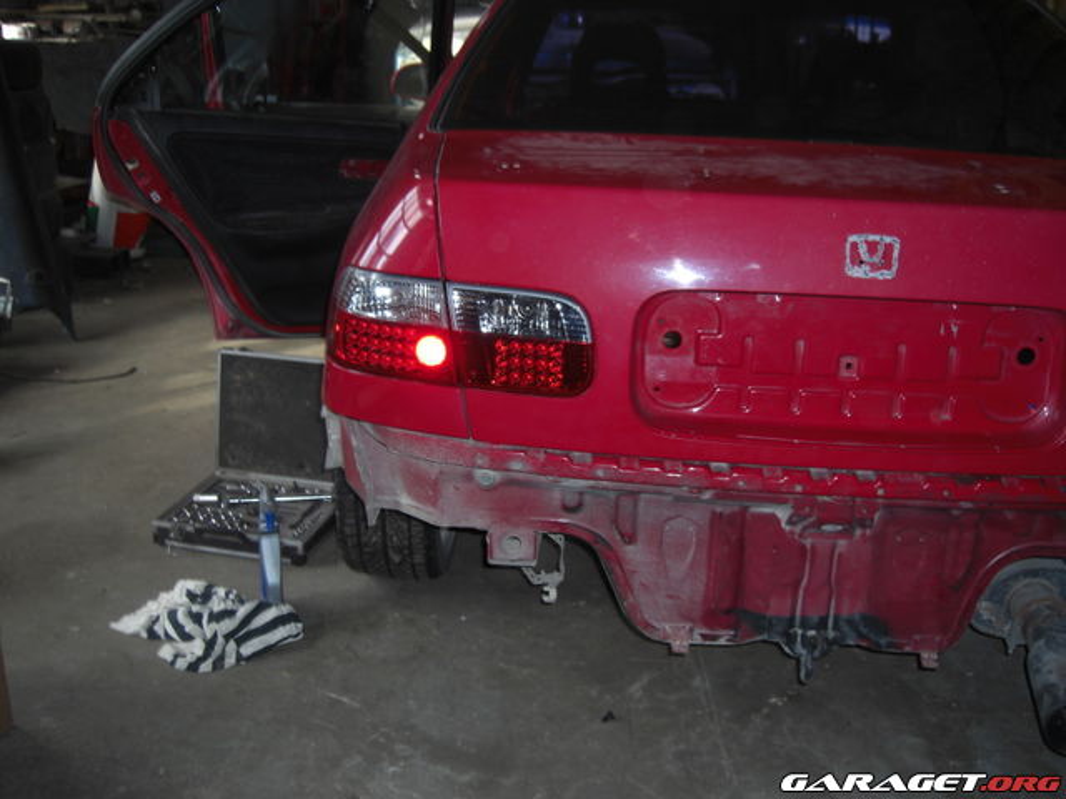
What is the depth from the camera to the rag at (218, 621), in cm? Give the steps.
Edge pixels: (110, 624), (303, 635)
True size across the line of sight ~ 39.2 cm
Apparent size = sqrt((303 - 110)**2 + (635 - 624)**2) = 193 px
Focal length ~ 1170 px
Distance = focal length * true size / apparent size = 1170 * 39.2 / 193 = 237.6 cm
